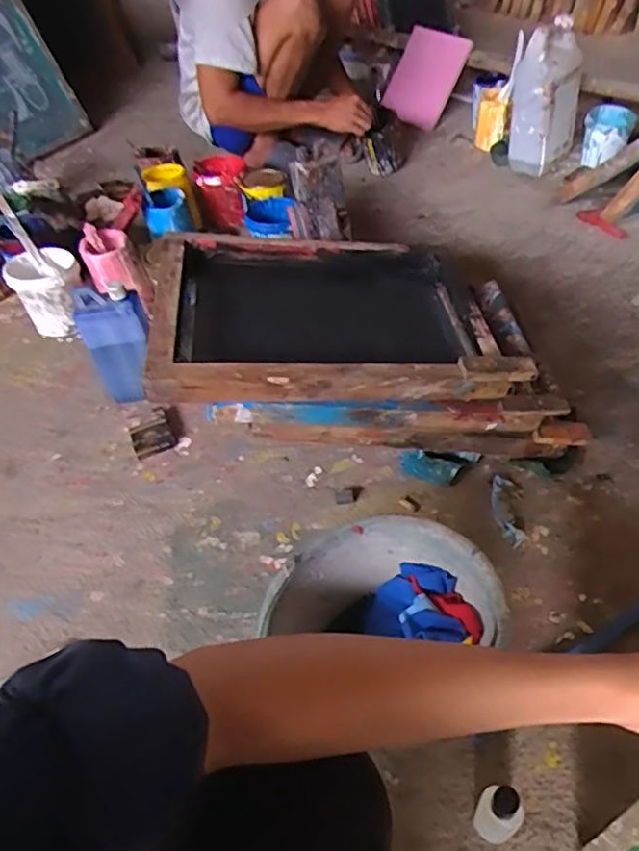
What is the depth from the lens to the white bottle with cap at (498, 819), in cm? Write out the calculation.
Edges: (497, 785), (497, 845)
Actual span across the line of sight ≈ 5.7 cm
Span in pixels = 845 - 785 = 60 px
Focal length ≈ 600 px
Distance = focal length · actual span / span in pixels = 600 · 5.7 / 60 = 57.0 cm
